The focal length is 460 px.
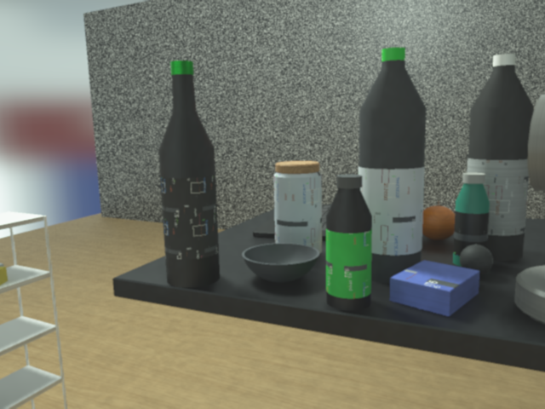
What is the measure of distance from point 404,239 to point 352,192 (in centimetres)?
13.5

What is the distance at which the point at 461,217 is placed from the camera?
0.678m

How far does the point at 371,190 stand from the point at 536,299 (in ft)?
0.744

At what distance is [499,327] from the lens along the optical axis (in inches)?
19.08

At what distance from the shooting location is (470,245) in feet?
2.124

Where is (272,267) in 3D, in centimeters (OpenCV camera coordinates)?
(-0.1, 8.2, 60.3)

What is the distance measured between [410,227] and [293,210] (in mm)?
186

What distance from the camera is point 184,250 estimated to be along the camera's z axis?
613mm

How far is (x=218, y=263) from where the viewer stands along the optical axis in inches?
25.56

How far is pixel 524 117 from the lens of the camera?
67.6 cm

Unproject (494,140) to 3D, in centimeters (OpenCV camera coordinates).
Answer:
(33.1, -9.6, 68.7)

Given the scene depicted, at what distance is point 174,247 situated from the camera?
0.616 meters

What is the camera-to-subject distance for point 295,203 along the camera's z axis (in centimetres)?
71.6

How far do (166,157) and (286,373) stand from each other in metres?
1.734

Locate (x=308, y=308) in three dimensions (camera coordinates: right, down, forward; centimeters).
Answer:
(4.3, 12.5, 54.7)

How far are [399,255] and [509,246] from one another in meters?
0.215

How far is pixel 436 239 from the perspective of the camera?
2.720ft
